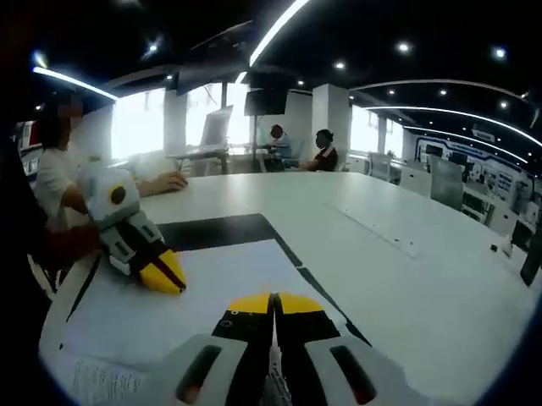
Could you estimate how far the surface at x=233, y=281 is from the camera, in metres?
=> roughly 0.188 metres
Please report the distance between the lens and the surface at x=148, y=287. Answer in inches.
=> roughly 6.0 inches
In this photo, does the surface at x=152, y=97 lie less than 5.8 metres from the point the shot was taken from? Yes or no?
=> yes
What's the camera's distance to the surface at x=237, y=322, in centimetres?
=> roughly 6.7 centimetres
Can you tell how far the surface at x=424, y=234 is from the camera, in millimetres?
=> roughly 289 millimetres
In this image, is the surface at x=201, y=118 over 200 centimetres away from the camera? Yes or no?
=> yes
